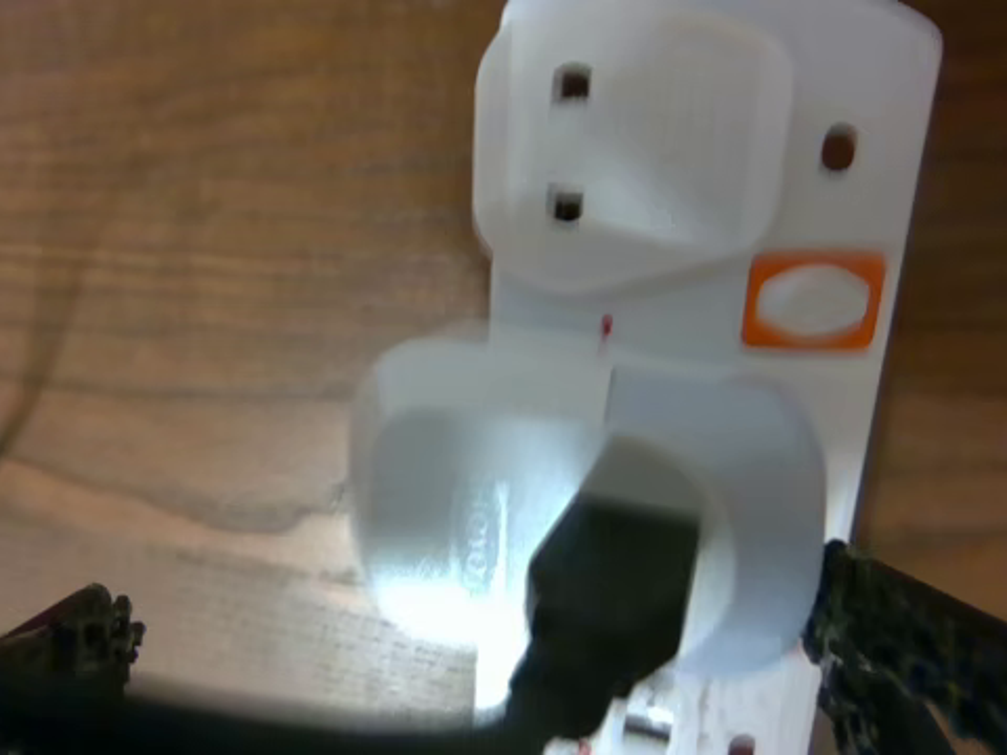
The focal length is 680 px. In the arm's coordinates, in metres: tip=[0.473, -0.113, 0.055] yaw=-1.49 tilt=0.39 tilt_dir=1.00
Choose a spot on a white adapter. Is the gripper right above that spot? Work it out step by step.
White adapter: pixel (458, 487)
Spot straight below the gripper: (453, 596)
Gap right in the picture ~ 0.001 m
Gap up in the picture ~ 0.018 m
Picture right, in the arm's axes = (cos(yaw), sin(yaw)) = (cos(-1.49), sin(-1.49)) = (0.081, -0.997)
Picture up, in the arm's axes = (-sin(yaw), cos(yaw)) = (0.997, 0.081)
Move = gap right * picture right + gap up * picture up = 0.001 * (0.081, -0.997) + 0.018 * (0.997, 0.081) = (0.018, 0.000) m
New position = tip + move = (0.473, -0.113) + (0.018, 0.000) = (0.491, -0.113) m
Distance to move = sqrt(0.018**2 + 0.000**2) = 0.018 m
Lined up (within 0.02 m)? 0.018 < 0.02, so yes
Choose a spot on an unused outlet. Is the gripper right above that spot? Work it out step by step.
Unused outlet: pixel (643, 126)
Spot straight below the gripper: (453, 596)
Gap right in the picture ~ 0.023 m
Gap up in the picture ~ 0.069 m
Picture right, in the arm's axes = (cos(yaw), sin(yaw)) = (cos(-1.49), sin(-1.49)) = (0.081, -0.997)
Picture up, in the arm's axes = (-sin(yaw), cos(yaw)) = (0.997, 0.081)
Move = gap right * picture right + gap up * picture up = 0.023 * (0.081, -0.997) + 0.069 * (0.997, 0.081) = (0.071, -0.017) m
New position = tip + move = (0.473, -0.113) + (0.071, -0.017) = (0.544, -0.130) m
Distance to move = sqrt(0.071**2 + (-0.017)**2) = 0.073 m
Lined up (within 0.02 m)? 0.073 >= 0.02, so no
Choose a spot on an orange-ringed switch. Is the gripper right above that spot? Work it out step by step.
Orange-ringed switch: pixel (812, 298)
Spot straight below the gripper: (453, 596)
Gap right in the picture ~ 0.049 m
Gap up in the picture ~ 0.044 m
Picture right, in the arm's axes = (cos(yaw), sin(yaw)) = (cos(-1.49), sin(-1.49)) = (0.081, -0.997)
Picture up, in the arm's axes = (-sin(yaw), cos(yaw)) = (0.997, 0.081)
Move = gap right * picture right + gap up * picture up = 0.049 * (0.081, -0.997) + 0.044 * (0.997, 0.081) = (0.048, -0.045) m
New position = tip + move = (0.473, -0.113) + (0.048, -0.045) = (0.521, -0.158) m
Distance to move = sqrt(0.048**2 + (-0.045)**2) = 0.066 m
Lined up (within 0.02 m)? 0.066 >= 0.02, so no
